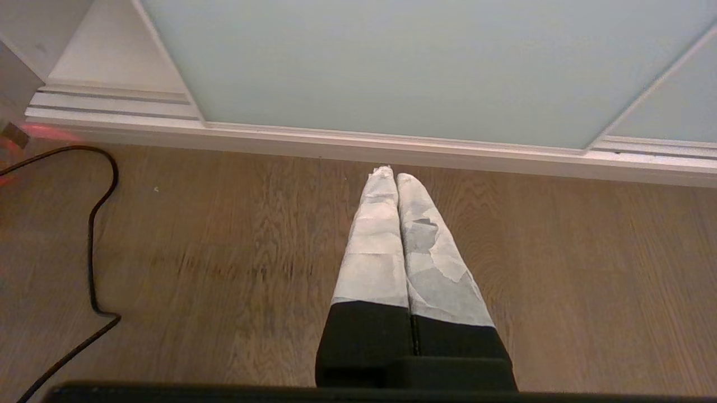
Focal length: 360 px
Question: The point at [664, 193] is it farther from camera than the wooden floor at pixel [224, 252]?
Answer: yes

